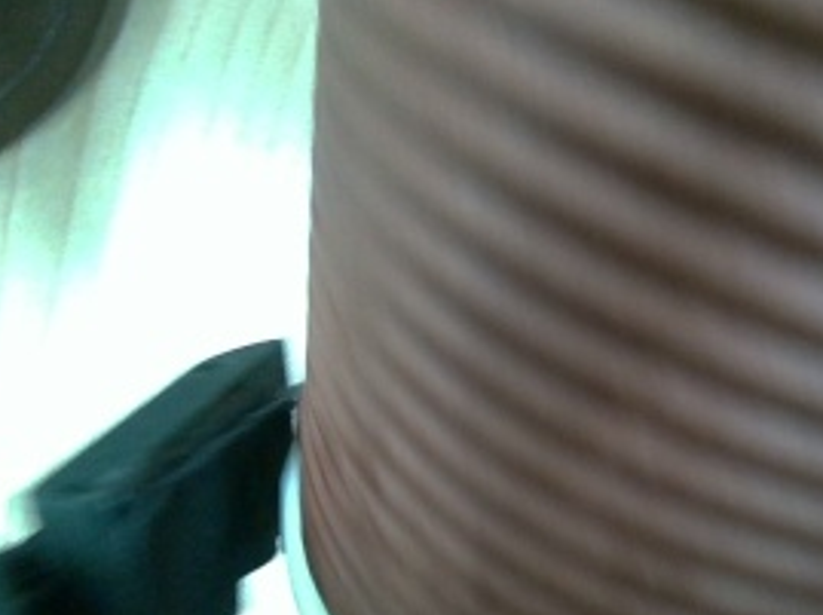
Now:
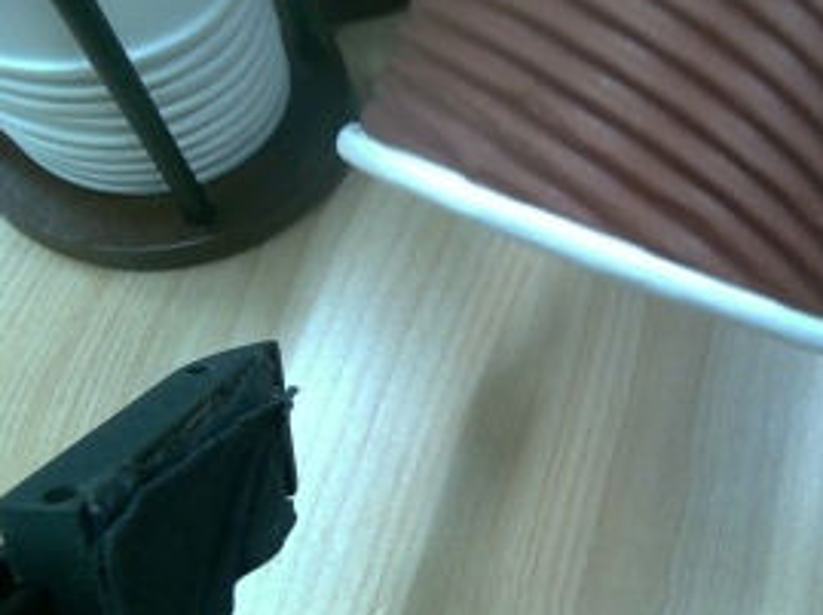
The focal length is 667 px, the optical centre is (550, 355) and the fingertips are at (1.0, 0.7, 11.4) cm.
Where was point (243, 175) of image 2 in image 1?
out of view
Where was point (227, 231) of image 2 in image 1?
out of view
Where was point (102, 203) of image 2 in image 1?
out of view
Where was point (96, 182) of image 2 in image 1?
out of view
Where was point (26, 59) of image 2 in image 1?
out of view
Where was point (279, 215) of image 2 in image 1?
[30, 94]
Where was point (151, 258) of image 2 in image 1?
out of view
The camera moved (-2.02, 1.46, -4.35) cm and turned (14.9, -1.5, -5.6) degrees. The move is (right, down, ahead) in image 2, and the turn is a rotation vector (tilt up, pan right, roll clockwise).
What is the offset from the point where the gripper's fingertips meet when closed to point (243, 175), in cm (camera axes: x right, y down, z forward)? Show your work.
In image 1: out of view, so can't triangulate
Estimated depth ≈ 18.5 cm
Right of the camera = (x − centre x) × depth / focal length = (243 − 550) × 18.5 / 667 = -8.5 cm
Down from the camera = (y − centre y) × depth / focal length = (175 − 355) × 18.5 / 667 = -5.0 cm
From the fingertips = (right, down, depth) − fingertips = (-8.5, -5.0, 18.5) − (1.0, 0.7, 11.4) = (-9.5, -5.7, 7.1) cm
Between the fingers? no
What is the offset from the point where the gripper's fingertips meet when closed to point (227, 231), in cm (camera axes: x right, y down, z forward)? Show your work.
In image 1: out of view, so can't triangulate
Estimated depth ≈ 18.0 cm
Right of the camera = (x − centre x) × depth / focal length = (227 − 550) × 18.0 / 667 = -8.7 cm
Down from the camera = (y − centre y) × depth / focal length = (231 − 355) × 18.0 / 667 = -3.3 cm
From the fingertips = (right, down, depth) − fingertips = (-8.7, -3.3, 18.0) − (1.0, 0.7, 11.4) = (-9.7, -4.0, 6.6) cm
Between the fingers? no
